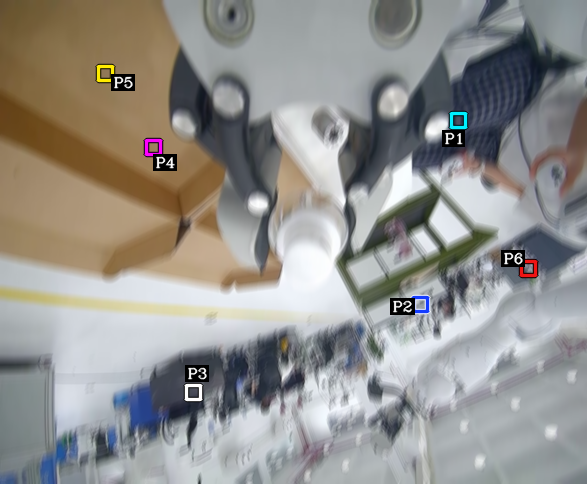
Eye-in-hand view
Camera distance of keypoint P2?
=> That's 1.76 meters.
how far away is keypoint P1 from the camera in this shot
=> It's 0.57 meters away.
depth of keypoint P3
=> Its depth is about 3.06 meters.
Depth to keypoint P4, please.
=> 0.31 meters.
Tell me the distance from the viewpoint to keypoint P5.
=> Around 0.22 meters.
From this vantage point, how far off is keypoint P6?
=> 4.41 meters, roughly.
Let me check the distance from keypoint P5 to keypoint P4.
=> About 0.10 meters, straight-line.
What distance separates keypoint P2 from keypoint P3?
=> About 3.28 meters, straight-line.
